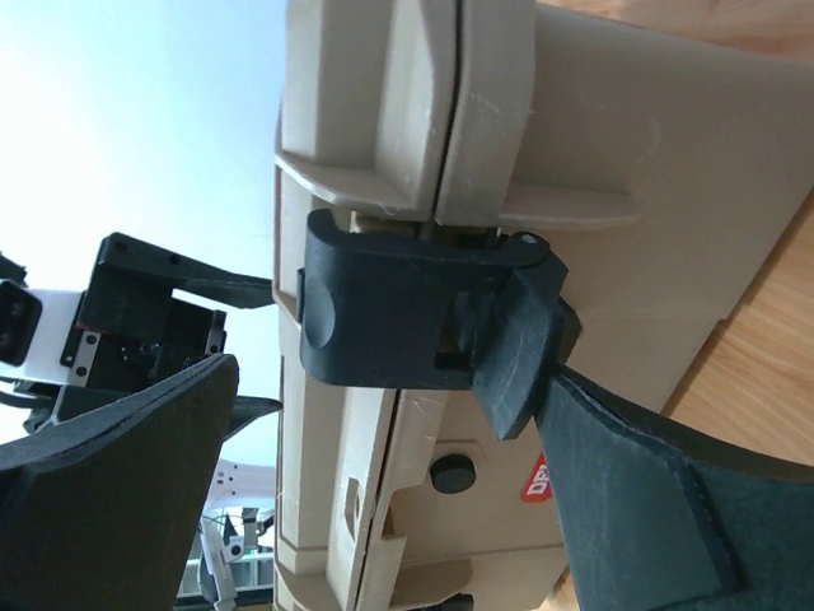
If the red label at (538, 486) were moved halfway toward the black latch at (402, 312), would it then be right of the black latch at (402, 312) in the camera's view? yes
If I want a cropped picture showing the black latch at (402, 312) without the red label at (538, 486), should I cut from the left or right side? right
